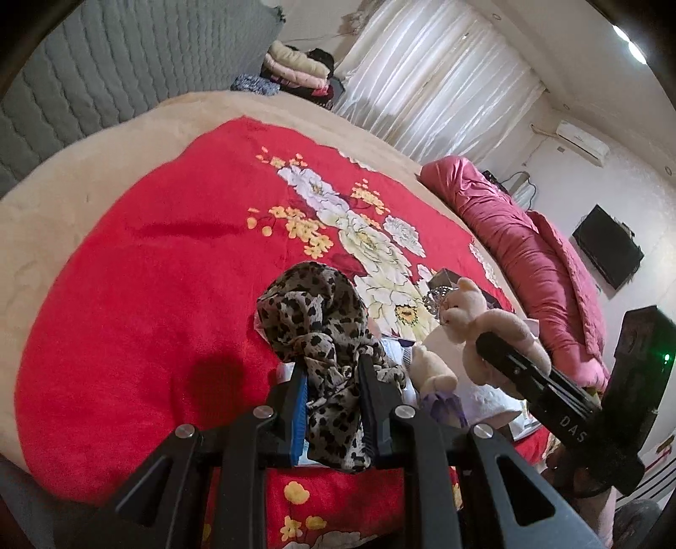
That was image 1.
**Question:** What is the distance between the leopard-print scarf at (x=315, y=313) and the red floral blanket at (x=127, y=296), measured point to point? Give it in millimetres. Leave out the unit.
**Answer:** 151

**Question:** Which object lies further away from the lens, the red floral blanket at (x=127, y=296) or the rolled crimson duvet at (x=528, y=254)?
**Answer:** rolled crimson duvet

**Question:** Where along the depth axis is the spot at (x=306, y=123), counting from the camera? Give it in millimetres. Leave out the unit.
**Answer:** 828

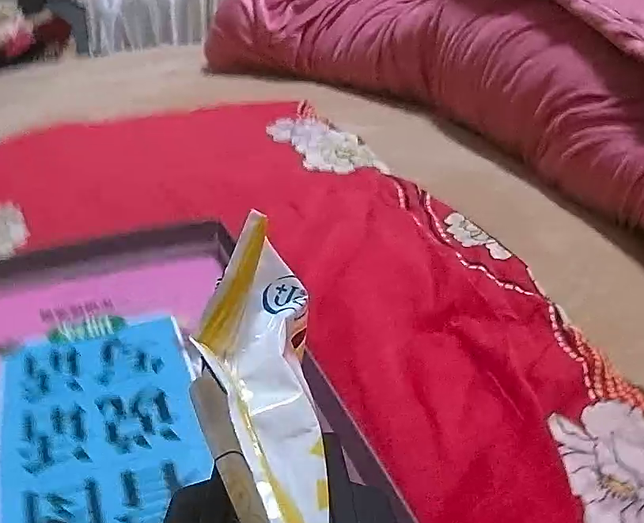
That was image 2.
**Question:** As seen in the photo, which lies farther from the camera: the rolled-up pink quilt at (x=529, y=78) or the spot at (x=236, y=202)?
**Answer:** rolled-up pink quilt at (x=529, y=78)

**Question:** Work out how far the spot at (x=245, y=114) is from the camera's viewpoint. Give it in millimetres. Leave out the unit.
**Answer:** 696

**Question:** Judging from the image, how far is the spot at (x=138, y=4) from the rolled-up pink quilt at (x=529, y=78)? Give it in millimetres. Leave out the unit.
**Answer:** 2548

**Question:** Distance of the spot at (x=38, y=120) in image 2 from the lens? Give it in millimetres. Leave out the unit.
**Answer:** 753

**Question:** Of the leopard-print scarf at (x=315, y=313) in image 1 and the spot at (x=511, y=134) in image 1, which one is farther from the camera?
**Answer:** spot at (x=511, y=134) in image 1

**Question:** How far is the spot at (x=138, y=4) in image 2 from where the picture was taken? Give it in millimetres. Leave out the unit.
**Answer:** 2376

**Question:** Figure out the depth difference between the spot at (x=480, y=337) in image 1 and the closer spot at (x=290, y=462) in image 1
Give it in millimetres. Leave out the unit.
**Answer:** 96

